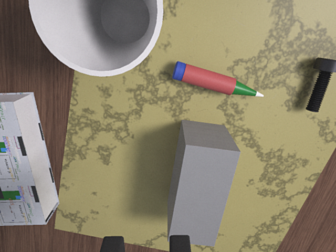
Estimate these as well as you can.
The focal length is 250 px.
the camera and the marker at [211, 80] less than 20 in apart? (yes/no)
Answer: yes
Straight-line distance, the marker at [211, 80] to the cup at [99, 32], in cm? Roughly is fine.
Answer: ~11 cm
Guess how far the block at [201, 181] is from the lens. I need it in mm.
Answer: 211 mm, roughly.
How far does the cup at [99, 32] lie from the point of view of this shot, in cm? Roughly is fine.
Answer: It's roughly 20 cm from the lens.
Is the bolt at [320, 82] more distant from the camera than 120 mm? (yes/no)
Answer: yes
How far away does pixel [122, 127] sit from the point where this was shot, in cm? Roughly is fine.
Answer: About 26 cm.
